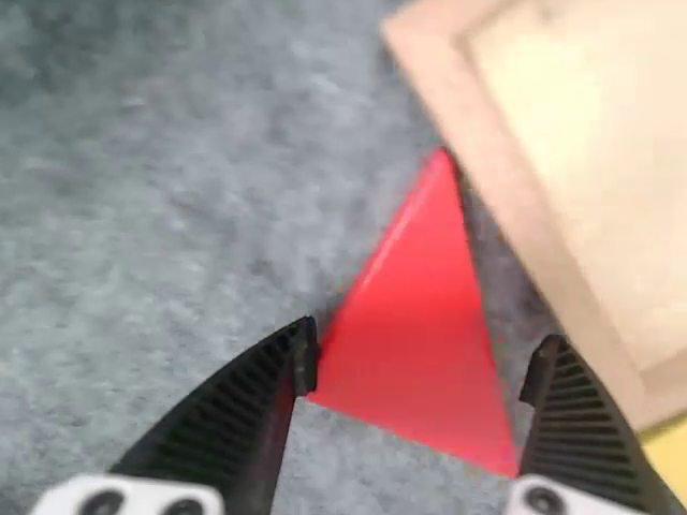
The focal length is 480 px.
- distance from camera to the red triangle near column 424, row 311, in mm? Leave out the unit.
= 114
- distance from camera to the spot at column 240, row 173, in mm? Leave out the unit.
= 110
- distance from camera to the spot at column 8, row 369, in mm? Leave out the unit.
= 131
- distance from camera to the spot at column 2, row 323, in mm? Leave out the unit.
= 125
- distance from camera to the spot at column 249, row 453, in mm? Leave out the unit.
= 85
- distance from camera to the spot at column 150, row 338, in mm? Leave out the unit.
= 127
